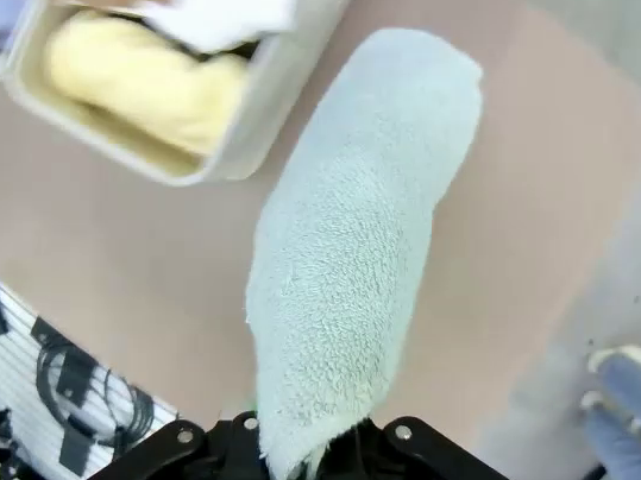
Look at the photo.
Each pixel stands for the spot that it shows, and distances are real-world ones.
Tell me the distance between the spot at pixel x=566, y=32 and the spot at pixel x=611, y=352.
134.2 cm

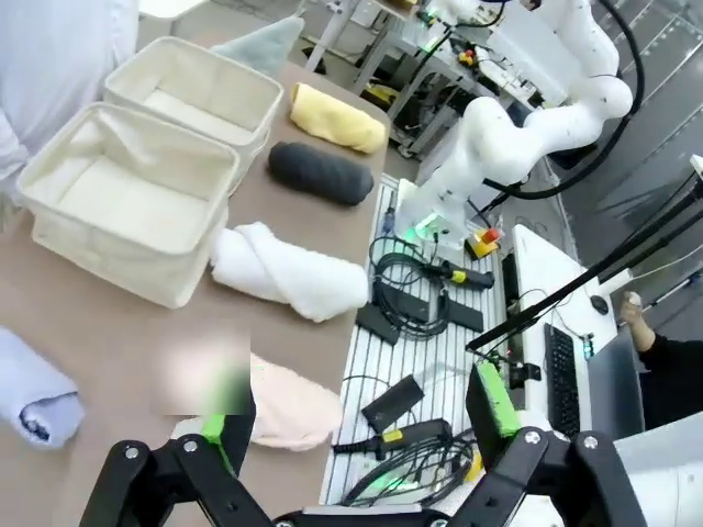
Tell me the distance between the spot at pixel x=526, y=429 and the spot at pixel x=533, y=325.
106.8 cm

